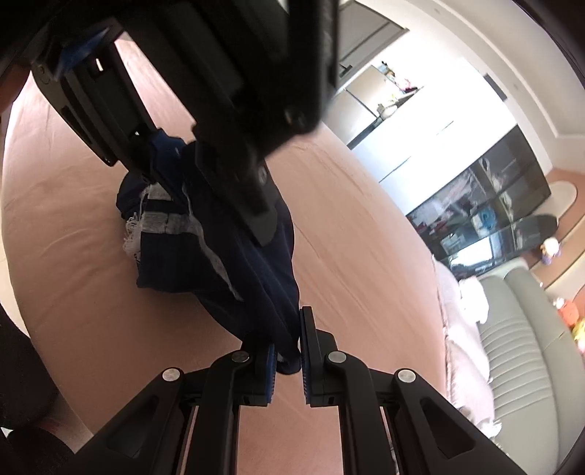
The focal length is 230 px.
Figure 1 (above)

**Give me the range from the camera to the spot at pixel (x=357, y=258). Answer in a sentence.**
It's roughly 42.2 cm from the lens.

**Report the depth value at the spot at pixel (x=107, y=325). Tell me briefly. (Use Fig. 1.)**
Approximately 12.3 cm.

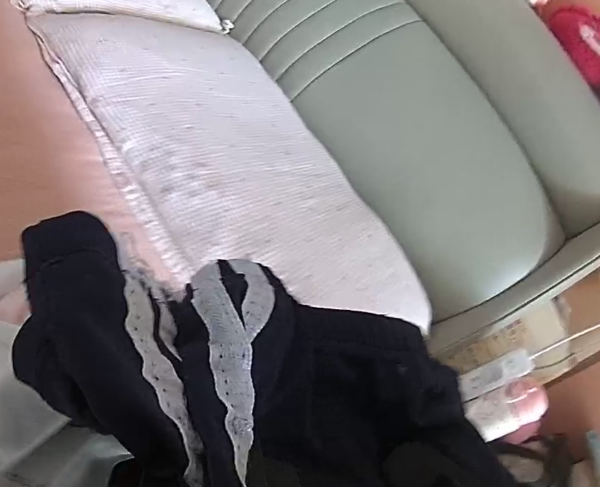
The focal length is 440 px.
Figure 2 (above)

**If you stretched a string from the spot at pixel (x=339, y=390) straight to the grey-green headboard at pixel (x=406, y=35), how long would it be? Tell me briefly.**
Around 75.4 cm.

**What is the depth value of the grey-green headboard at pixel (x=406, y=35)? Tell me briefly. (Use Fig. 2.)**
Approximately 72.2 cm.

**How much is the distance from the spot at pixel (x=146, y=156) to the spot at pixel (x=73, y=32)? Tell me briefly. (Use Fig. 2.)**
Roughly 22.0 cm in a straight line.

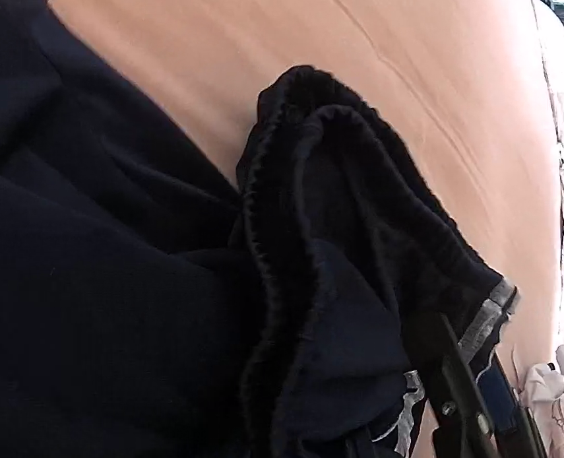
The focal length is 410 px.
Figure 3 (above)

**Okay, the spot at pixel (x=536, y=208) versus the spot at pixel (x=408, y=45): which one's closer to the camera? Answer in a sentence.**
The closer one is the spot at pixel (x=408, y=45).

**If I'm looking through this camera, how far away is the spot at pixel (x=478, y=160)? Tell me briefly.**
Approximately 33.0 cm.

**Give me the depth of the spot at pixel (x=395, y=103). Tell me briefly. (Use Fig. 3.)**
24.5 cm or so.

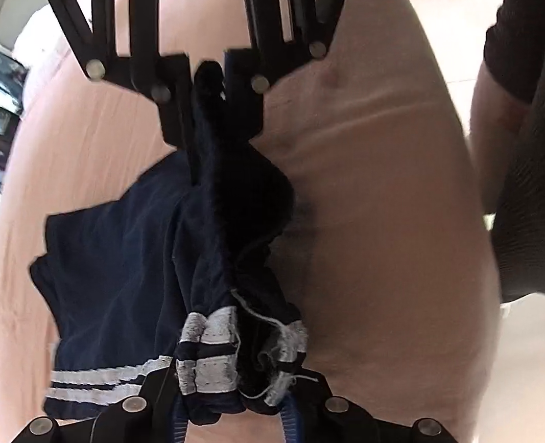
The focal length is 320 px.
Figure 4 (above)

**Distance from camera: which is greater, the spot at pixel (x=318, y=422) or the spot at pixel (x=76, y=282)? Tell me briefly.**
Probably the spot at pixel (x=76, y=282).

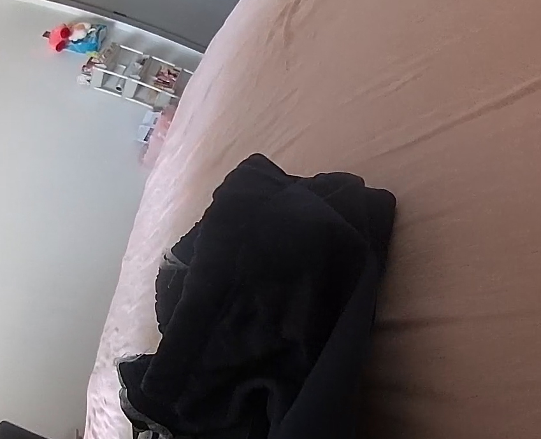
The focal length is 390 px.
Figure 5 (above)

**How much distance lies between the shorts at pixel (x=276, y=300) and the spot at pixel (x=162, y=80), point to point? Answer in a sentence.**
It comes to 265.5 cm.

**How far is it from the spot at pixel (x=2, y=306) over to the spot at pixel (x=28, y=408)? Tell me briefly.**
About 53.9 cm.

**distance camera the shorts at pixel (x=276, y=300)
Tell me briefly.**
10.2 cm from the camera.

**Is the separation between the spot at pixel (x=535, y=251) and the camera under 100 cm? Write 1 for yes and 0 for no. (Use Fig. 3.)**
1

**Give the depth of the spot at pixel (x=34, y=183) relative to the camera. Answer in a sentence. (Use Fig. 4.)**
The depth is 52.3 cm.

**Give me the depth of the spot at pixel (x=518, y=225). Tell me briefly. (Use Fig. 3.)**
Roughly 39.9 cm.

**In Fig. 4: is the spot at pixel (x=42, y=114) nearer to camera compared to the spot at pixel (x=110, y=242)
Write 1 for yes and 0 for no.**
0

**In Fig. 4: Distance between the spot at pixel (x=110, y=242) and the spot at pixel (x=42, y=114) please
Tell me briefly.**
Approximately 73.2 cm.

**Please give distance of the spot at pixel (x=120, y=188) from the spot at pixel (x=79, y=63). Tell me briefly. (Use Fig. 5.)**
Just about 102.0 cm.

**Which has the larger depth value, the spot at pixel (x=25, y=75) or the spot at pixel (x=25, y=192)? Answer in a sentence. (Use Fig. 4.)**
The spot at pixel (x=25, y=75) is more distant.

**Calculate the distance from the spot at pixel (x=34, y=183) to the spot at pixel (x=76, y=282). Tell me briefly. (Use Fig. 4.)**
approx 42.9 cm

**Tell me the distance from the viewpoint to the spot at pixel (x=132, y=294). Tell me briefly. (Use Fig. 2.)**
9.4 cm, roughly.

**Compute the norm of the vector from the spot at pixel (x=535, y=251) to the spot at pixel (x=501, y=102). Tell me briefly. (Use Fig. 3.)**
~19.5 cm

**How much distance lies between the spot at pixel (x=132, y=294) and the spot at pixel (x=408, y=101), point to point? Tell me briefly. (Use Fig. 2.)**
~71.8 cm

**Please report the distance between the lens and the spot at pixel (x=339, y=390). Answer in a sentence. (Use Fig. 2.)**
It's roughly 13.2 cm from the lens.

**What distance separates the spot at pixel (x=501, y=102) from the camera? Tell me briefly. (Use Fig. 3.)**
Approximately 40.7 cm.

